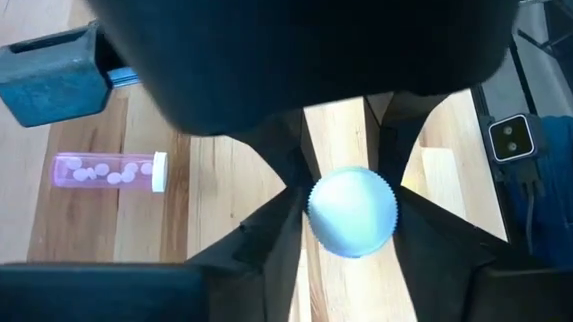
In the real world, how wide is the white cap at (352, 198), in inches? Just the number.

1.0

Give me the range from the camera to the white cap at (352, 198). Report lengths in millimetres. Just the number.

88

